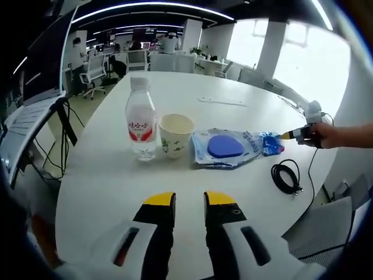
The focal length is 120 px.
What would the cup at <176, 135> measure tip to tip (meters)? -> 0.090
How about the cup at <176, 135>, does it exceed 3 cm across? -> yes
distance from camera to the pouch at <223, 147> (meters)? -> 0.316
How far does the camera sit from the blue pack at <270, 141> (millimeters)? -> 363
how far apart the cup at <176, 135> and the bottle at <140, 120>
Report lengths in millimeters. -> 72
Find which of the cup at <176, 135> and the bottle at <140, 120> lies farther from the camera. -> cup
